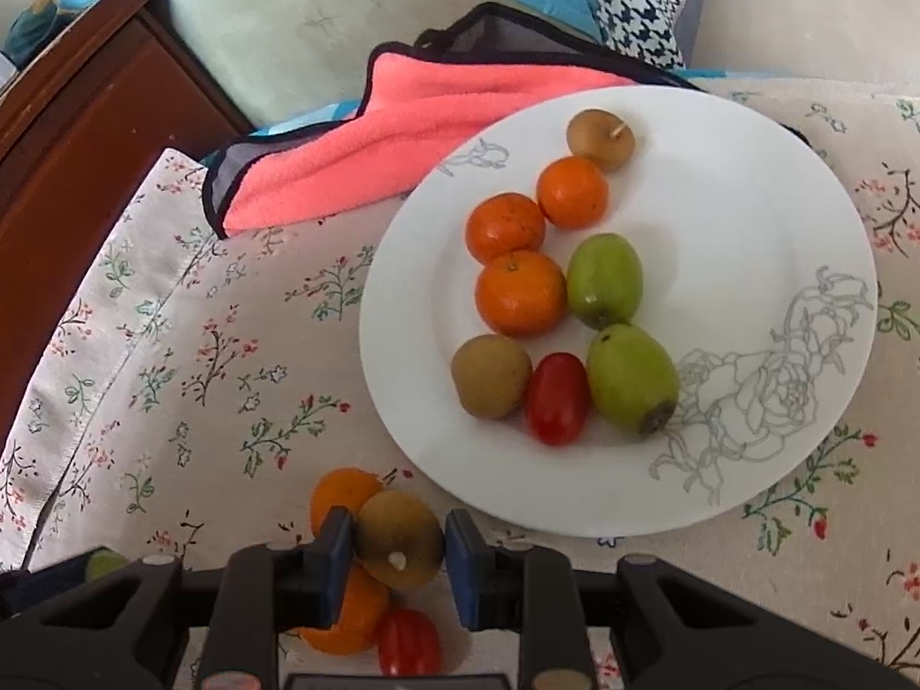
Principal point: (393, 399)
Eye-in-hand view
Suppose the camera sits at the origin with axes x right, y up, z backward. Where, in inches, is the brown kiwi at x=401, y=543?

(0.1, -1.5, -5.3)

